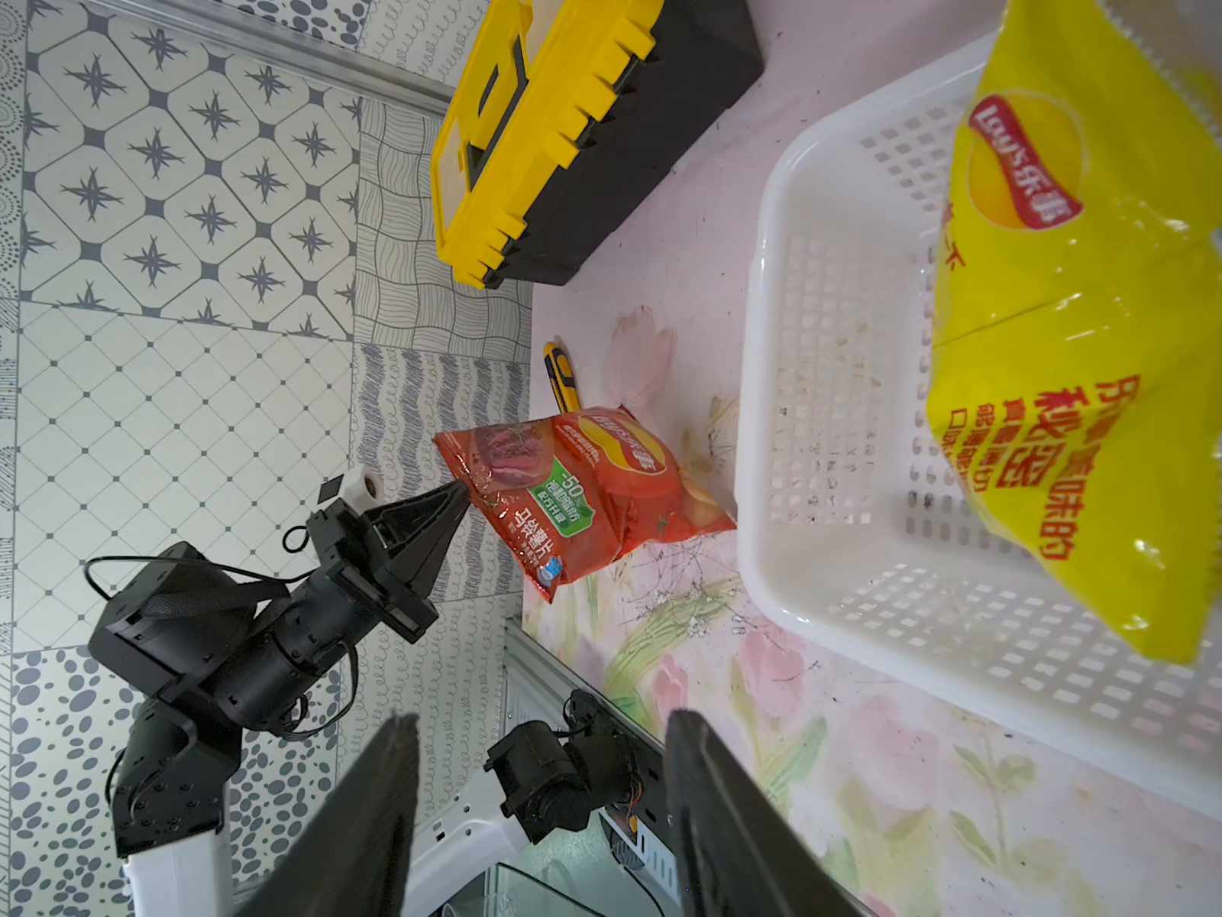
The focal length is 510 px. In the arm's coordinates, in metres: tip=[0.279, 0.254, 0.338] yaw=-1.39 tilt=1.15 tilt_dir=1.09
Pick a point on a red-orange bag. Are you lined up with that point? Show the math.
Red-orange bag: at (580, 488)
Going straight down, the gripper lands at: (1114, 609)
Error right in the image ≈ -0.234 m
Error up in the image ≈ 0.062 m
Image right, in the arm's axes = (cos(yaw), sin(yaw)) = (cos(-1.39), sin(-1.39)) = (0.180, -0.984)
Image up, in the arm's axes = (-sin(yaw), cos(yaw)) = (0.984, 0.180)
Move = error right * image right + error up * image up = -0.234 * (0.180, -0.984) + 0.062 * (0.984, 0.180) = (0.019, 0.241) m
New position = tip + move = (0.279, 0.254) + (0.019, 0.241) = (0.298, 0.495) m
Distance to move = sqrt(0.019^2 + 0.241^2) = 0.242 m
Lined up (within 0.02 m)? 0.242 >= 0.02, so no
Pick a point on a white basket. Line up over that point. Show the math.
White basket: at (876, 568)
Going straight down, the gripper lands at: (1114, 609)
Error right in the image ≈ -0.093 m
Error up in the image ≈ 0.013 m
Image right, in the arm's axes = (cos(yaw), sin(yaw)) = (cos(-1.39), sin(-1.39)) = (0.180, -0.984)
Image up, in the arm's axes = (-sin(yaw), cos(yaw)) = (0.984, 0.180)
Move = error right * image right + error up * image up = -0.093 * (0.180, -0.984) + 0.013 * (0.984, 0.180) = (-0.004, 0.094) m
New position = tip + move = (0.279, 0.254) + (-0.004, 0.094) = (0.275, 0.348) m
Distance to move = sqrt((-0.004)^2 + 0.094^2) = 0.094 m
Already lined up (within 0.02 m)? 0.094 >= 0.02, so no
